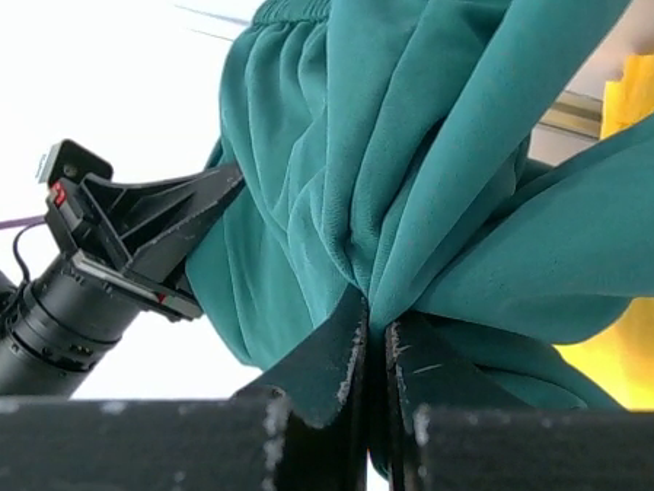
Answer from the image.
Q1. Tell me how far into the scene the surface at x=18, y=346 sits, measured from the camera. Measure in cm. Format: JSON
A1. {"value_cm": 32.8}

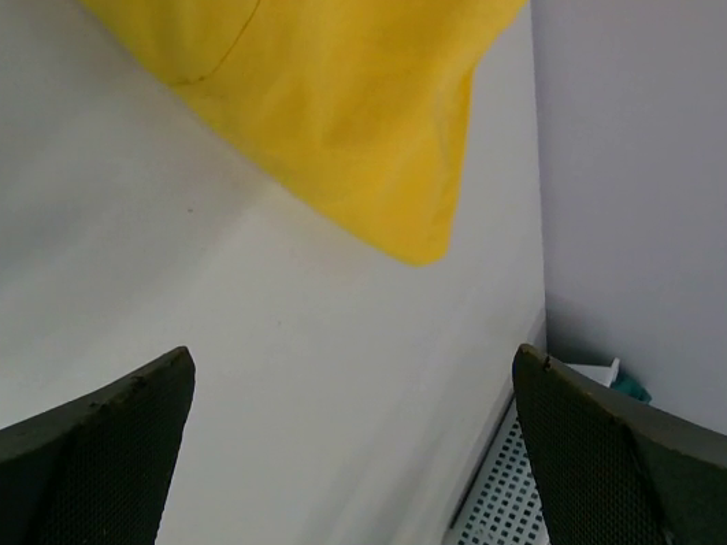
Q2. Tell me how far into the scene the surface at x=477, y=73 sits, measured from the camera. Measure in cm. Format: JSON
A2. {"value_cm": 36.8}

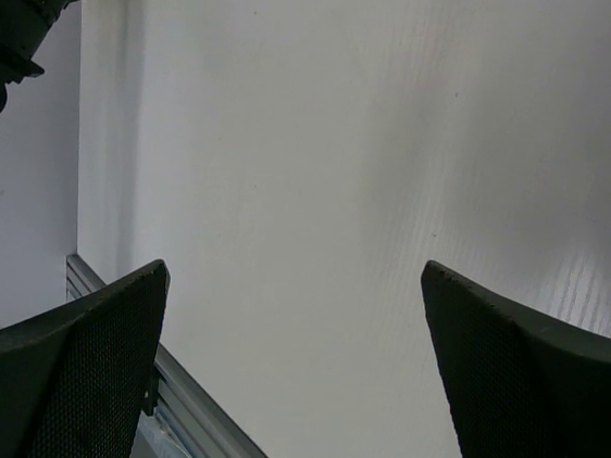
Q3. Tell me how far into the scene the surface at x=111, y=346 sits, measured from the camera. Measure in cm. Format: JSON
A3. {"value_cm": 9.7}

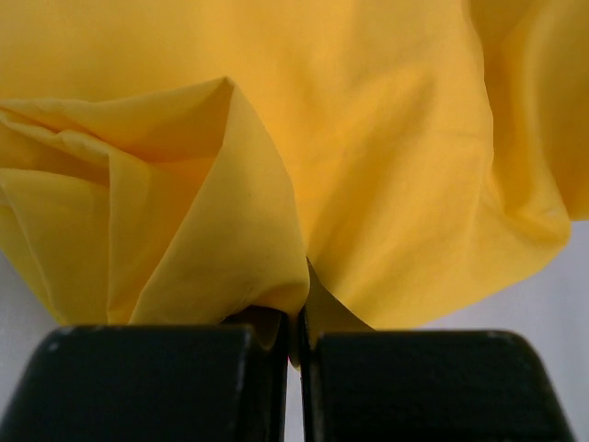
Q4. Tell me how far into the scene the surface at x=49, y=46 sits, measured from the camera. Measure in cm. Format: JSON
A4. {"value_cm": 11.8}

